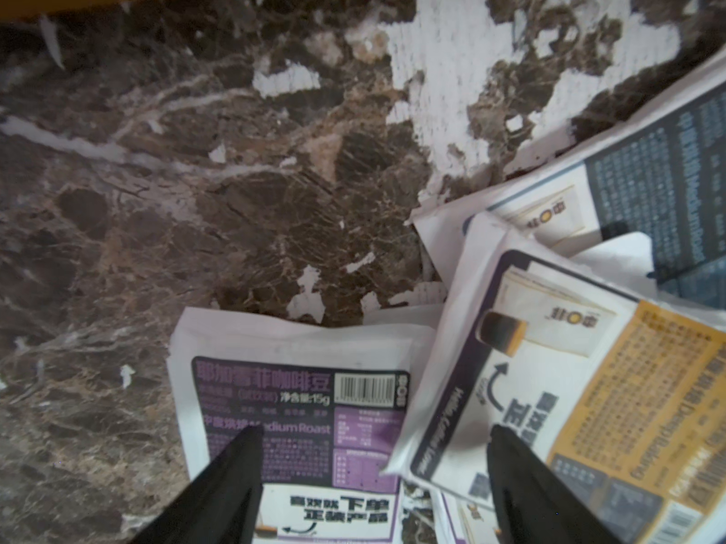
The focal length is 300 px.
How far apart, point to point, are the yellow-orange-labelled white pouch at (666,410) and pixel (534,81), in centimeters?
My estimate is 10.8 centimeters.
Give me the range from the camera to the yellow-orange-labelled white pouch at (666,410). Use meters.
Roughly 0.095 meters from the viewpoint.
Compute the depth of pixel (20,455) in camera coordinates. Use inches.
Looks like 5.5 inches.
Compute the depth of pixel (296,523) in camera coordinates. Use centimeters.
About 13.5 centimeters.
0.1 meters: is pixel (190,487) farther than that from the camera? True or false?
False.
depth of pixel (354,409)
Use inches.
Its depth is about 4.7 inches.
